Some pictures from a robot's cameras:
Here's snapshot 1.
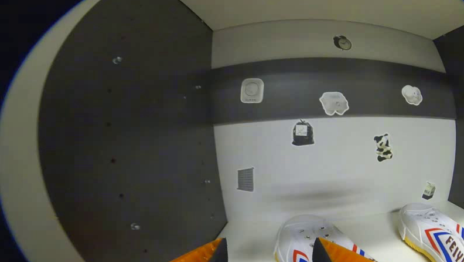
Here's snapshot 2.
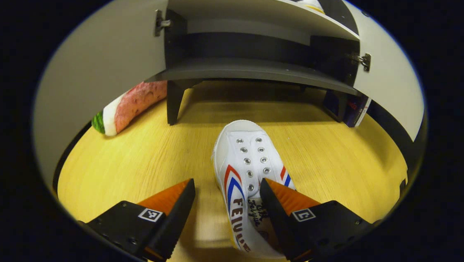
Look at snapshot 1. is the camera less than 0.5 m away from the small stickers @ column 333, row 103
Yep

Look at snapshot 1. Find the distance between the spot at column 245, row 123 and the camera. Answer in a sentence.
The camera sees the spot at column 245, row 123 at a depth of 0.360 m.

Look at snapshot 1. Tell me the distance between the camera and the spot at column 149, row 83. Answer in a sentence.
The distance between the lens and the spot at column 149, row 83 is 0.162 m.

